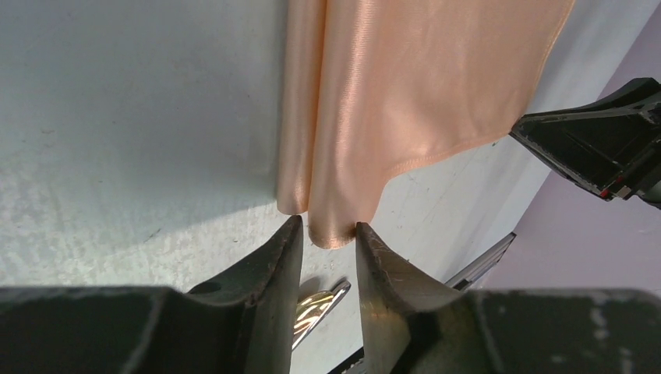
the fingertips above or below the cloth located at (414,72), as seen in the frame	below
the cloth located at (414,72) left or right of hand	right
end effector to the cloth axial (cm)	7
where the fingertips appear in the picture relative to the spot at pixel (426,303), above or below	above
